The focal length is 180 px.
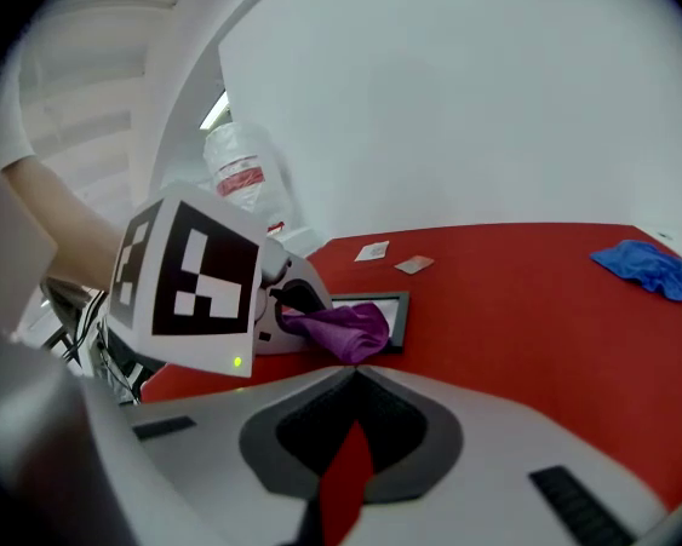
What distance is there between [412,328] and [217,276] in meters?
0.23

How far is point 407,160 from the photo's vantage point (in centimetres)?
51.7

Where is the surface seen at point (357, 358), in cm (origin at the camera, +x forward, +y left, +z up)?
(17.2, -1.6, -8.6)

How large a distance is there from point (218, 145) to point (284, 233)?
0.41m

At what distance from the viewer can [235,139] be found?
1.719 feet

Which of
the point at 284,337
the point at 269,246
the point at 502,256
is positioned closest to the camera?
the point at 269,246

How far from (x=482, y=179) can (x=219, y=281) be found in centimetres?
66.1

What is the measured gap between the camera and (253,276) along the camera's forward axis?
0.10 metres

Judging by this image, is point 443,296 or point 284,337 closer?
point 284,337

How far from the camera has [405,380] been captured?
0.08m

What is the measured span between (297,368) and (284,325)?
103 millimetres

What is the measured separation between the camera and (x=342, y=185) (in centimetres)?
67.1

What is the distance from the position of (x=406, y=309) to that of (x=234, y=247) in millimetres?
229

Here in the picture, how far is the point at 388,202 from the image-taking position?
2.028 ft

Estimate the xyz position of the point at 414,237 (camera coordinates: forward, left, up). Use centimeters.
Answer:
(54.0, -23.0, 11.1)

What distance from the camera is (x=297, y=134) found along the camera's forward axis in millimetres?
646

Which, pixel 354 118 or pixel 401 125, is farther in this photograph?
pixel 354 118

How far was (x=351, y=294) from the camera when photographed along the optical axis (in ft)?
1.08

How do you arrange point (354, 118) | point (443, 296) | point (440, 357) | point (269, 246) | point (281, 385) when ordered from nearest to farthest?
point (281, 385) → point (269, 246) → point (440, 357) → point (443, 296) → point (354, 118)

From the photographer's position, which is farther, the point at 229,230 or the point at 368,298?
the point at 368,298

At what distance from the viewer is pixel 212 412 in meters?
0.05

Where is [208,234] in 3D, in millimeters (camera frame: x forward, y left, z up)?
(71, 58, 17)

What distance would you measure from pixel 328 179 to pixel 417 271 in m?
0.53
